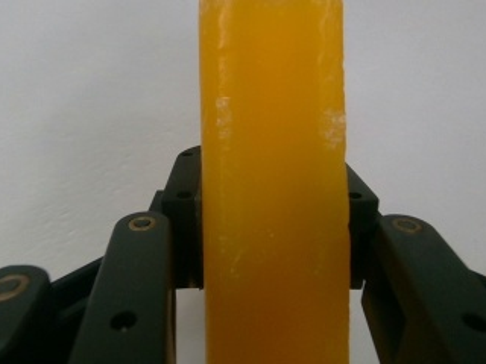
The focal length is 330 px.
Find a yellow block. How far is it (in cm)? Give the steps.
Position in the image: (275, 190)
Edge pixels: (202, 183), (345, 180)
Apparent size = √((345 − 202)² + (183 − 180)²) = 143 px
Physical size ≈ 3.3 cm
Depth = focal length × physical size / apparent size = 330 × 3.3 / 143 = 7.6 cm
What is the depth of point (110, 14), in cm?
17.4
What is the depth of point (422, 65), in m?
0.177
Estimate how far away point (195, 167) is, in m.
0.101
